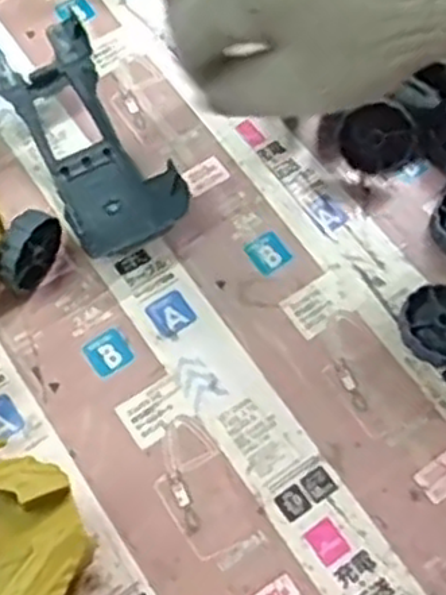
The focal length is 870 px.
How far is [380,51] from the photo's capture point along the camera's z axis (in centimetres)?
33.0

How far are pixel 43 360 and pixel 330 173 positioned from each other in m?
0.181

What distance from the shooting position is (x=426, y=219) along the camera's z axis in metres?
0.462

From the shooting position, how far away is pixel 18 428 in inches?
15.83

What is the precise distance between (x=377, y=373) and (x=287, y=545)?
92mm

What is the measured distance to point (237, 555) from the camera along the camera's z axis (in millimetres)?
386

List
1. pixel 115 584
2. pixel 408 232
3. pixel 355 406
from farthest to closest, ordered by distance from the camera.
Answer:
pixel 408 232, pixel 355 406, pixel 115 584

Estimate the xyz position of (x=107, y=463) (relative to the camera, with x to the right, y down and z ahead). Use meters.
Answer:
(-0.052, 0.075, 0.398)

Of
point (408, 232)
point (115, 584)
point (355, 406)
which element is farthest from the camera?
point (408, 232)

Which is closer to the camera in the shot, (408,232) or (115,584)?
(115,584)

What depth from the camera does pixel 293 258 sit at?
0.446 m

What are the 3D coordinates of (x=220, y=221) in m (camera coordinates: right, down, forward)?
(-0.001, -0.039, 0.451)

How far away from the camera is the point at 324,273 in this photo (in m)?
0.444

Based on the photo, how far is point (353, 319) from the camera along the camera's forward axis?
0.434 metres

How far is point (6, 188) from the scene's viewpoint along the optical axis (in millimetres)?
457

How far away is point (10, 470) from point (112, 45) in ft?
0.864

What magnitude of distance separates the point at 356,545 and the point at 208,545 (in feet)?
0.214

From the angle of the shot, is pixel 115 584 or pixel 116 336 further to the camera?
pixel 116 336

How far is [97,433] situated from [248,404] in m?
0.071

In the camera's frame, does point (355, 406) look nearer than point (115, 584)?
No

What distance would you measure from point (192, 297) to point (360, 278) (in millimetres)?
86

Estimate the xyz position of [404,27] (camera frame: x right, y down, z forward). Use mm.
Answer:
(67, -100, 319)

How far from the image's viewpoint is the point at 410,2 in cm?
31.4
